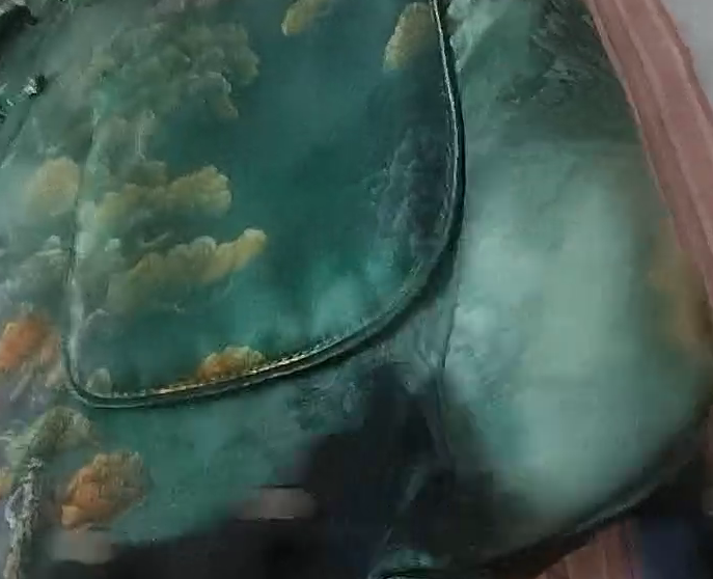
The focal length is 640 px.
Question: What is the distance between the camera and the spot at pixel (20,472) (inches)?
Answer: 7.4 in

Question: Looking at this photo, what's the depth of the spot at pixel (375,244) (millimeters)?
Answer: 153 mm

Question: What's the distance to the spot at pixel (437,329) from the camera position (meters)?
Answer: 0.137 m

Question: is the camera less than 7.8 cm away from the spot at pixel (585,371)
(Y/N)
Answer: N

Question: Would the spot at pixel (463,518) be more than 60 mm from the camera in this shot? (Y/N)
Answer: Y

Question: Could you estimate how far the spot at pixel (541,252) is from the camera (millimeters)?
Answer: 128 mm

